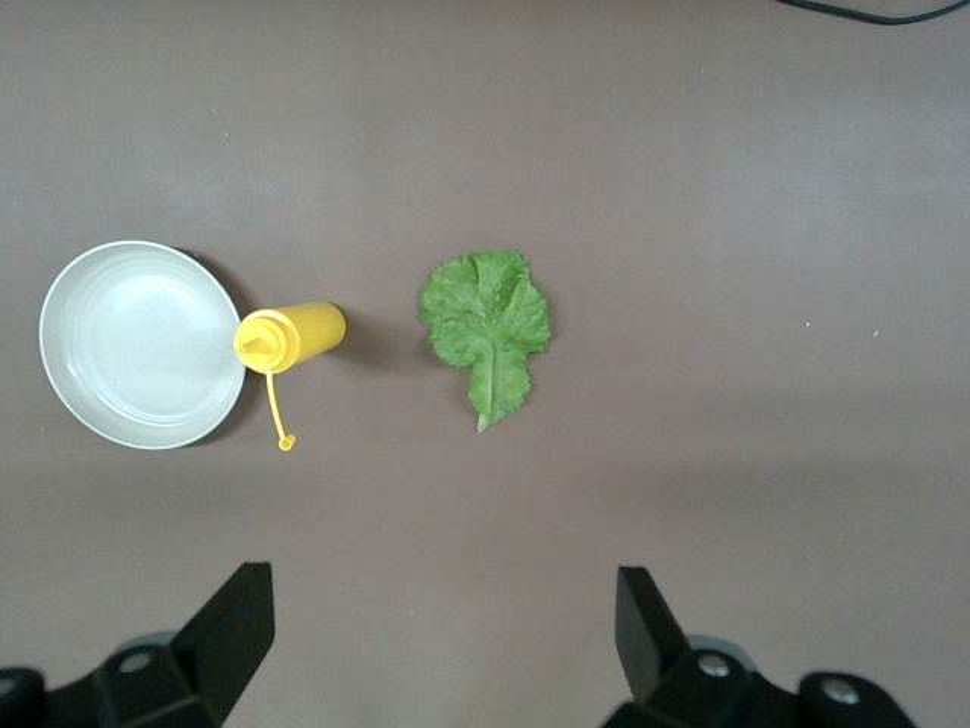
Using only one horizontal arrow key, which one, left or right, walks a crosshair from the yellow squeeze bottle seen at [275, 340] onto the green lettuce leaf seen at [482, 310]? right
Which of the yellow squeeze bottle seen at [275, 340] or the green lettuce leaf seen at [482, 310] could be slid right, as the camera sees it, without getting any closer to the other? the green lettuce leaf
